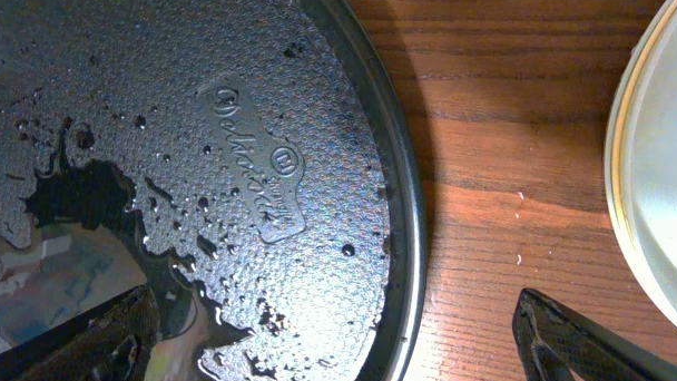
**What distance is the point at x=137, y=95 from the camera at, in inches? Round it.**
7 inches, roughly.

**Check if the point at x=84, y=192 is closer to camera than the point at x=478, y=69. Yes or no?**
no

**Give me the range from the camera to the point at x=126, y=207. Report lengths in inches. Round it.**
Roughly 8 inches.

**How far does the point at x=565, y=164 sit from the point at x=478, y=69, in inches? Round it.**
2 inches or so.

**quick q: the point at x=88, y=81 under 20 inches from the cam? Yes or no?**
yes

